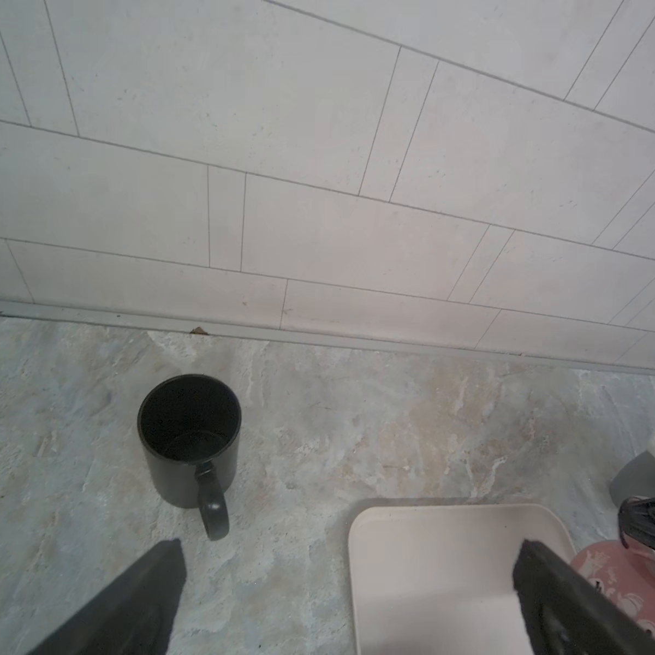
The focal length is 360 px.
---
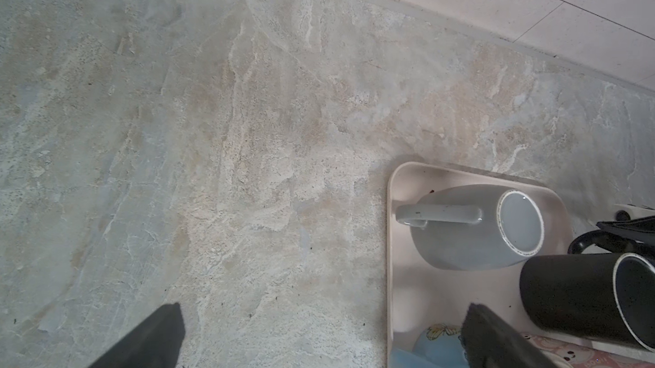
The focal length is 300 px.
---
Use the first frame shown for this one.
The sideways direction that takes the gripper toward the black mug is left.
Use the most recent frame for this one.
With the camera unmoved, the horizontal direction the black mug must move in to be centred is left.
